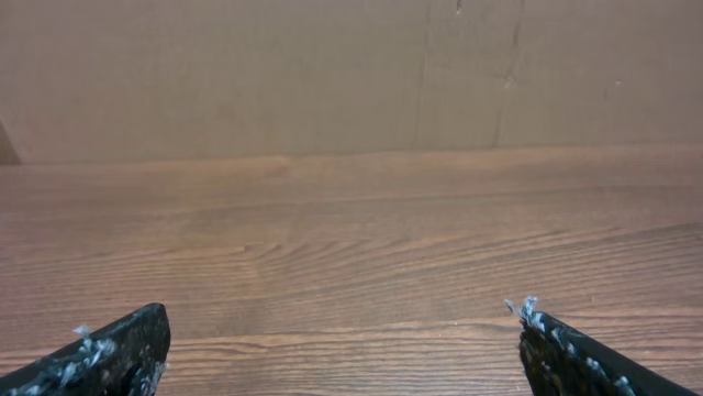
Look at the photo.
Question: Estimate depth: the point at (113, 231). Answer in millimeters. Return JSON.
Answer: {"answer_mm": 425}

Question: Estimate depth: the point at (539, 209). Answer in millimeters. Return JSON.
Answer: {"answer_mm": 460}

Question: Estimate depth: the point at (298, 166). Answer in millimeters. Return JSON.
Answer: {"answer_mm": 576}

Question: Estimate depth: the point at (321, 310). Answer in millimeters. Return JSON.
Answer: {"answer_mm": 318}

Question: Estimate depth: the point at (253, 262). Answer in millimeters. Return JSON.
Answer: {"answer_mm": 376}

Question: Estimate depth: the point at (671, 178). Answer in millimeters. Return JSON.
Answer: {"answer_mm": 529}

